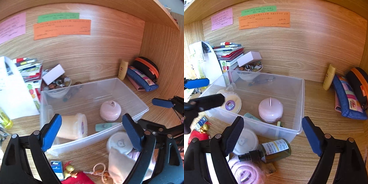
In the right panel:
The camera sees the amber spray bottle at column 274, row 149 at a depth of 5.1 in.
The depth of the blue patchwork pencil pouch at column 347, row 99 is 7.9 in.
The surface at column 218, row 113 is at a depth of 6.8 in.
